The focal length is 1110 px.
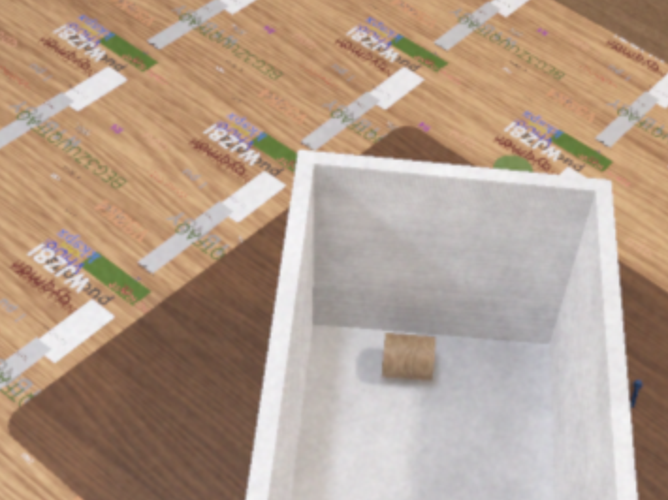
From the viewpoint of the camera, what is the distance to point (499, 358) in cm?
81.6

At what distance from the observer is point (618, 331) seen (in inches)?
24.62

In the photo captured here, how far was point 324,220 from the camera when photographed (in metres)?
0.75

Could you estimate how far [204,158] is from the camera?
3.111ft

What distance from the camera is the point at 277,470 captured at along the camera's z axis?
1.980 feet

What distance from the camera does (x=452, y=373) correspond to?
0.81 m

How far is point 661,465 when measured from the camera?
761 millimetres

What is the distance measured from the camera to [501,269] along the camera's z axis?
2.513ft

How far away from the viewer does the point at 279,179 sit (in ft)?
3.07
